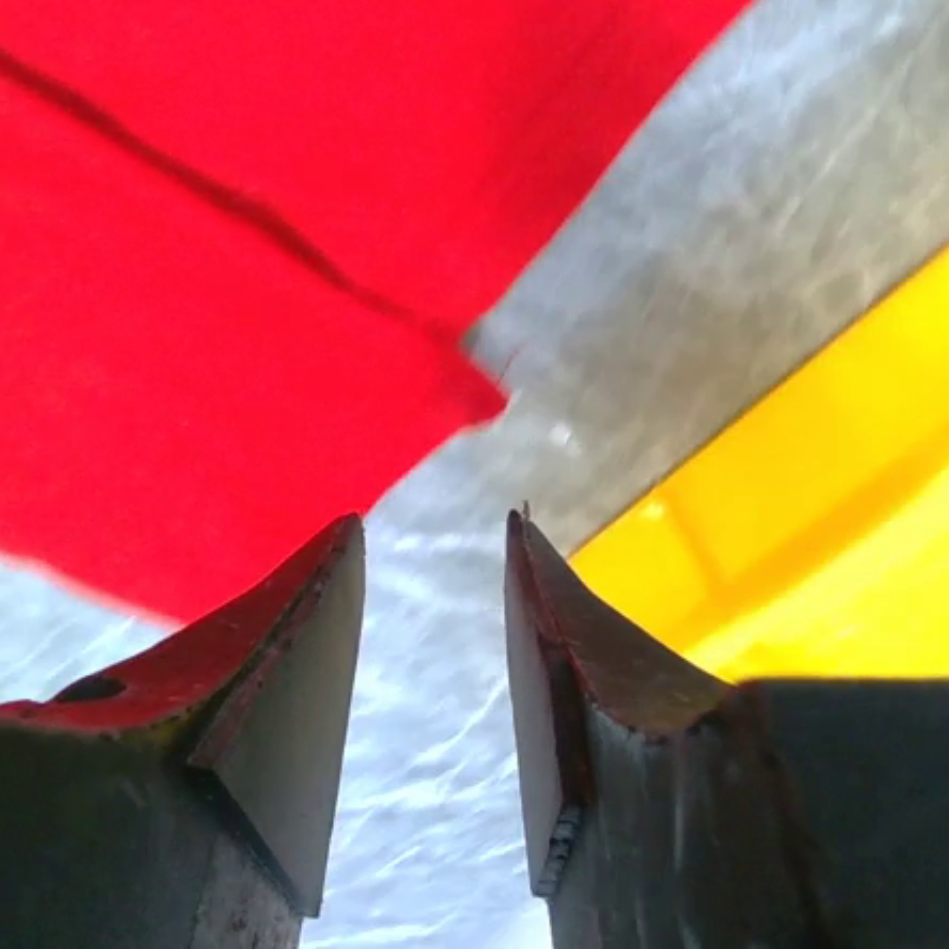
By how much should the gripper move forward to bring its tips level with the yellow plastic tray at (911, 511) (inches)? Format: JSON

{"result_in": 0.8}

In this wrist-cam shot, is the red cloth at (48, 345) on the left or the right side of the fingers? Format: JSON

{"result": "left"}

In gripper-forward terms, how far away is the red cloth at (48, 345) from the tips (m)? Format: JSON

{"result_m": 0.046}

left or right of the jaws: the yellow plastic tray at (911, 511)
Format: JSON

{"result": "right"}

